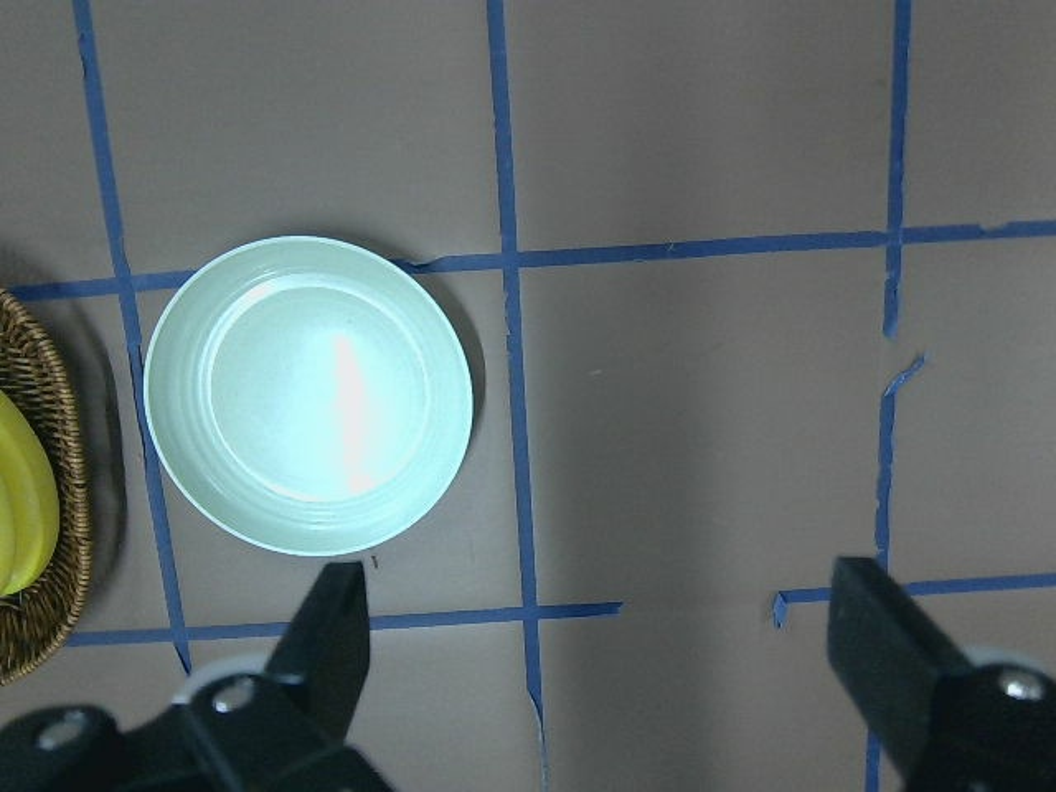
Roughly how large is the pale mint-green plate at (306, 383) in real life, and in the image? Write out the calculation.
True size ≈ 19.7 cm
Opposite edges: (146, 396), (471, 396)
Apparent size = 471 - 146 = 325 px
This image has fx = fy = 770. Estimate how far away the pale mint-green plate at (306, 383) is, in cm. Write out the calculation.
Distance = focal length * true size / apparent size = 770 * 19.7 / 325 = 46.7 cm
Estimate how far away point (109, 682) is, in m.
0.528
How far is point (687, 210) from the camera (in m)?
0.472
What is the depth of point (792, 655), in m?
0.533
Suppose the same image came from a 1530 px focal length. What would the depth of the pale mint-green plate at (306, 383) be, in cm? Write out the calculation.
Distance = focal length * true size / apparent size = 1530 * 19.7 / 325 = 92.7 cm
